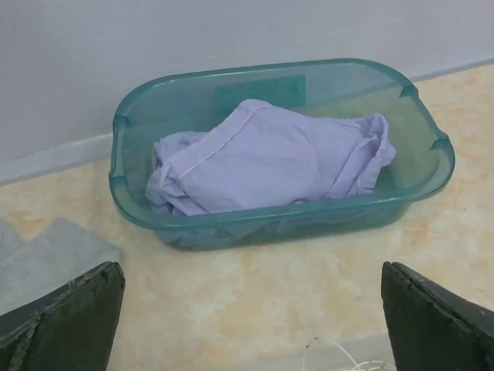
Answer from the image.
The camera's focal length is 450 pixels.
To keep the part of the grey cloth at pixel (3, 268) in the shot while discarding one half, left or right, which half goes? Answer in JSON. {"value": "right"}
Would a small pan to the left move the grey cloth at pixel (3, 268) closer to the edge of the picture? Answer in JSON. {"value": "no"}
